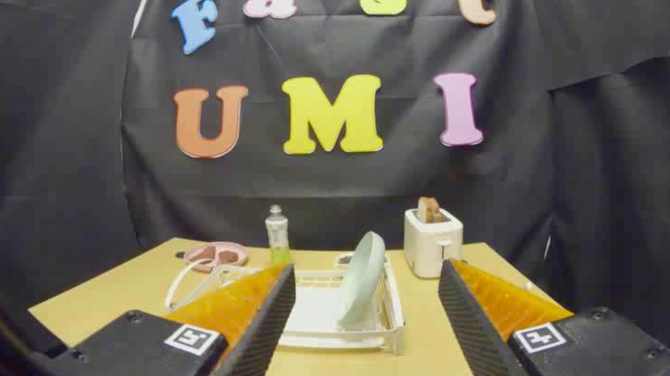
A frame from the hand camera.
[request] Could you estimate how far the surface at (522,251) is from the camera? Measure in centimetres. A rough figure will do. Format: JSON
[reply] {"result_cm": 100}
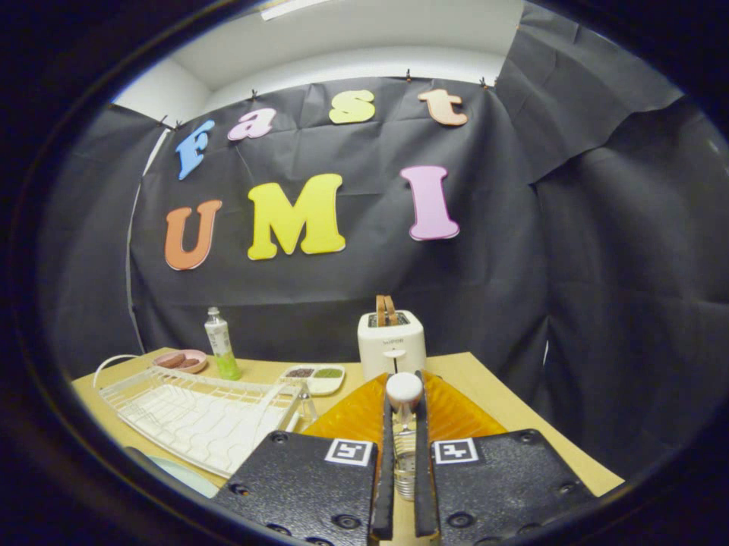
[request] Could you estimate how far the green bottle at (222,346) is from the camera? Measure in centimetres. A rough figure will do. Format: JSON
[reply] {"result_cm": 52}
